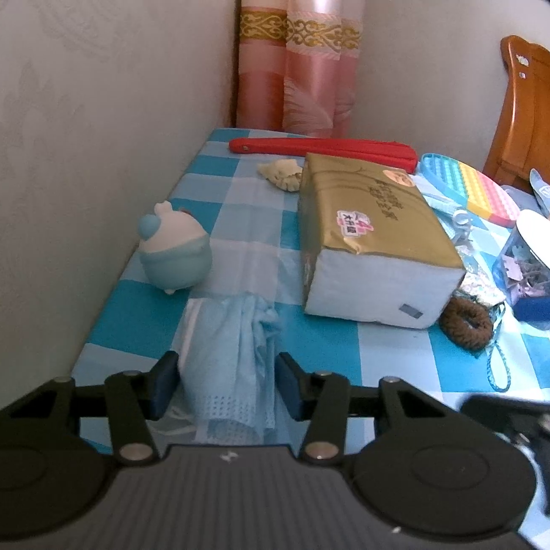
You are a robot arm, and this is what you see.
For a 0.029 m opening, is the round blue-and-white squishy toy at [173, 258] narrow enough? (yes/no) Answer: No.
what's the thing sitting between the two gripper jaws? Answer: a light blue face mask
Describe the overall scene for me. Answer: A black gripper is reaching over a table with a blue-and-white checked tablecloth, with a light blue face mask between its jaws. A gold and white tissue pack, a small blue-and-white toy, a red long-handled item and assorted small things sit on the table. A pink curtain and part of a wooden chair are in the background.
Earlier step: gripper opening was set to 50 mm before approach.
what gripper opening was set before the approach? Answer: 50 mm
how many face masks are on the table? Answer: one
